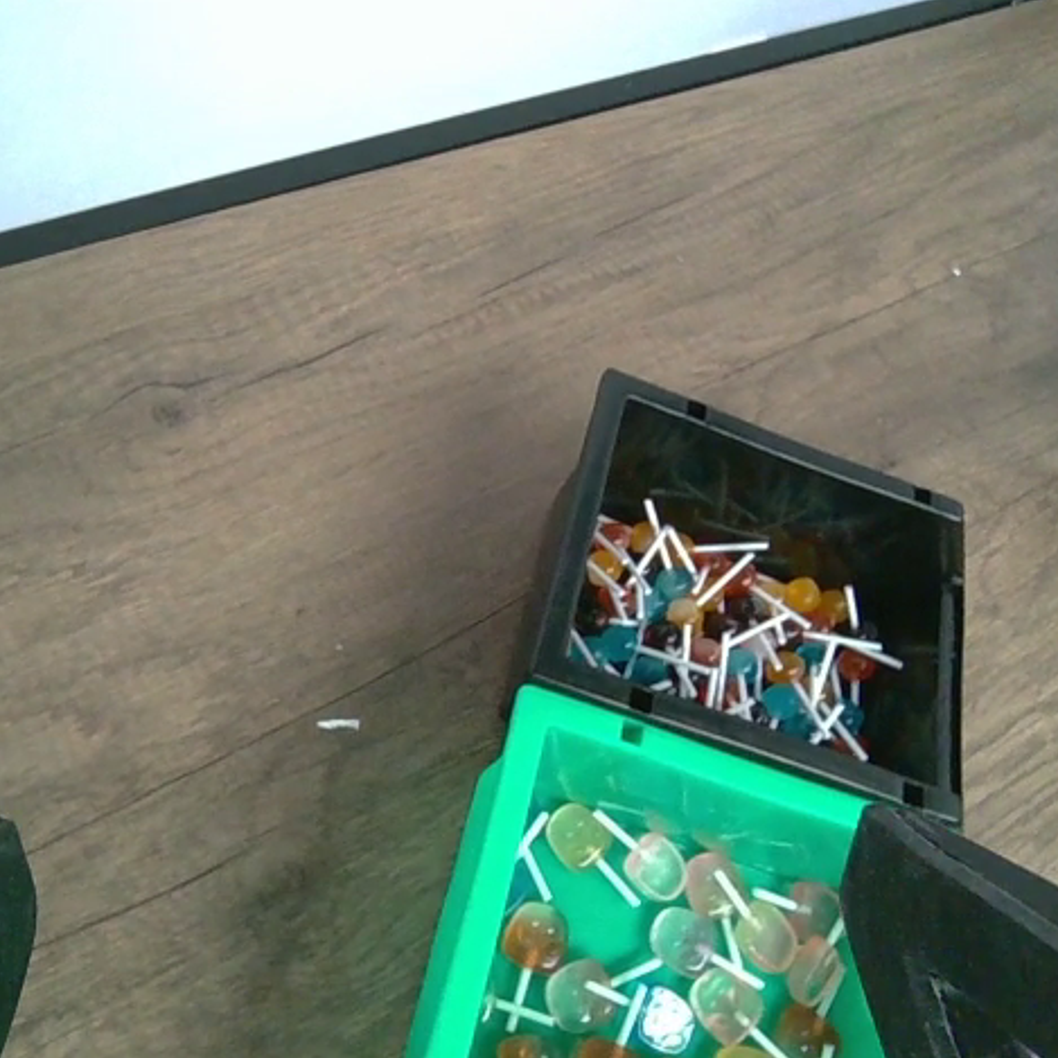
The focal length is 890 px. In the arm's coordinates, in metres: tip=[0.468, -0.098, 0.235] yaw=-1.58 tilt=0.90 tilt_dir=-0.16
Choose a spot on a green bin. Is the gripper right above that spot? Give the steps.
Green bin: pixel (481, 898)
Spot straight below the gripper: (316, 940)
Offset right in the image ≈ 0.038 m
Offset up in the image ≈ 0.007 m
Image right, in the arm's axes = (cos(yaw), sin(yaw)) = (cos(-1.58), sin(-1.58)) = (-0.009, -1.000)
Image up, in the arm's axes = (-sin(yaw), cos(yaw)) = (1.000, -0.009)
Move = offset right × image right + offset up × image up = 0.038 × (-0.009, -1.000) + 0.007 × (1.000, -0.009) = (0.007, -0.038) m
Goal = tip + move = (0.468, -0.098) + (0.007, -0.038) = (0.475, -0.136) m
Length of the move = √(0.007² + (-0.038)²) = 0.039 m
Lined up (within 0.02 m)? 0.039 ≥ 0.02, so no
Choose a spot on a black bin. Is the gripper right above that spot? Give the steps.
Black bin: pixel (930, 529)
Spot straight below the gripper: (316, 940)
Offset right in the image ≈ 0.215 m
Offset up in the image ≈ 0.135 m
Image right, in the arm's axes = (cos(yaw), sin(yaw)) = (cos(-1.58), sin(-1.58)) = (-0.009, -1.000)
Image up, in the arm's axes = (-sin(yaw), cos(yaw)) = (1.000, -0.009)
Move = offset right × image right + offset up × image up = 0.215 × (-0.009, -1.000) + 0.135 × (1.000, -0.009) = (0.133, -0.216) m
Goal = tip + move = (0.468, -0.098) + (0.133, -0.216) = (0.601, -0.314) m
Length of the move = √(0.133² + (-0.216)²) = 0.254 m
Lined up (within 0.02 m)? 0.254 ≥ 0.02, so no
